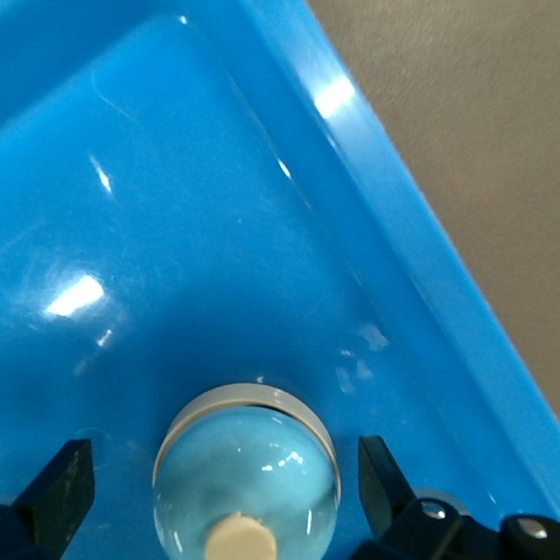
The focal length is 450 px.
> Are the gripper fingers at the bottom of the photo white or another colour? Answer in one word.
black
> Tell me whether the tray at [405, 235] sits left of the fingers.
No.
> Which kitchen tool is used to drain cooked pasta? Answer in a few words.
a colander
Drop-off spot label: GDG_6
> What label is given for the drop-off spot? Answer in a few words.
GDG_6
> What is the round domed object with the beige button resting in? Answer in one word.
tray
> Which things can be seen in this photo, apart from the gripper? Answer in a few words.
a bell, a tray, a brown surface
